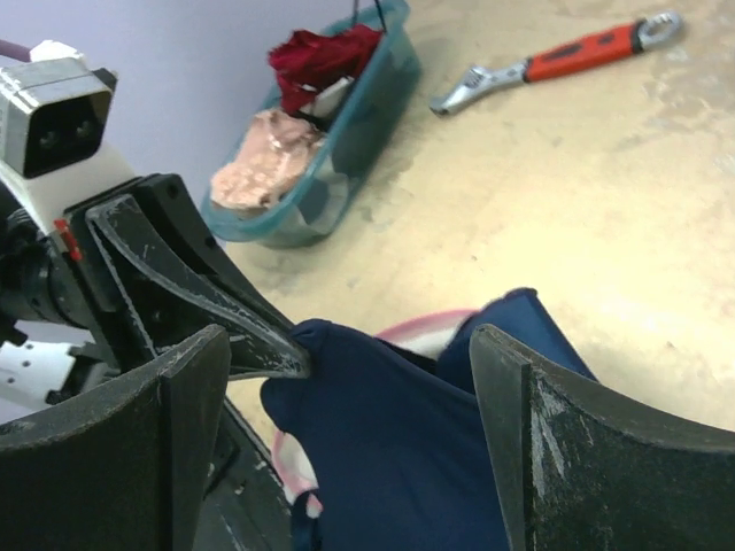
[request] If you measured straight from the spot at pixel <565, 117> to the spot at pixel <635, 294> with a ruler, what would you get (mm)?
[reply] Around 196 millimetres.
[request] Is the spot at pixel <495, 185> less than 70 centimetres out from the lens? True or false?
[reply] True.
